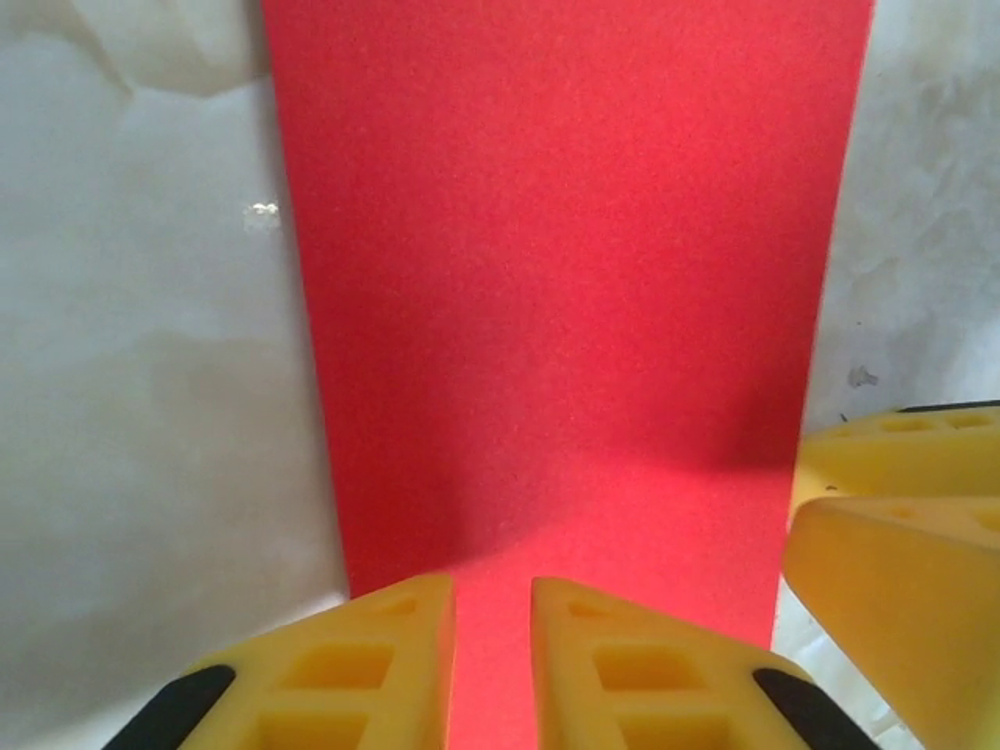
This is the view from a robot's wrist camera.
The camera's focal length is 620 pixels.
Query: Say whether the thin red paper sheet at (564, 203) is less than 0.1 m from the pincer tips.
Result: Yes.
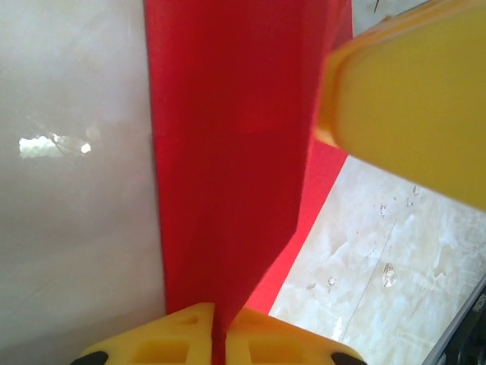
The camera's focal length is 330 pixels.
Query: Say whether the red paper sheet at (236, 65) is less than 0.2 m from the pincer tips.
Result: Yes.
